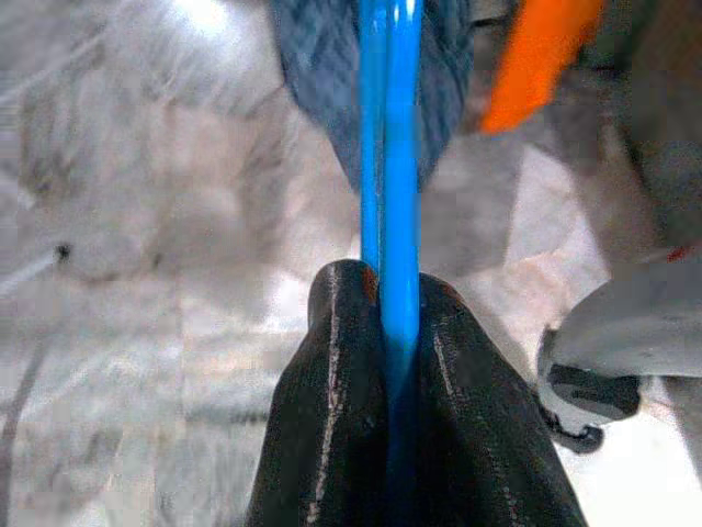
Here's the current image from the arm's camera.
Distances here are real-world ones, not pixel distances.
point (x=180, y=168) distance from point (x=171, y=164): 26 mm
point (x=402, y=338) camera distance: 71 mm
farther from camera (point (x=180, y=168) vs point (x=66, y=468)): point (x=180, y=168)
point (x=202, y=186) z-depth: 984 mm
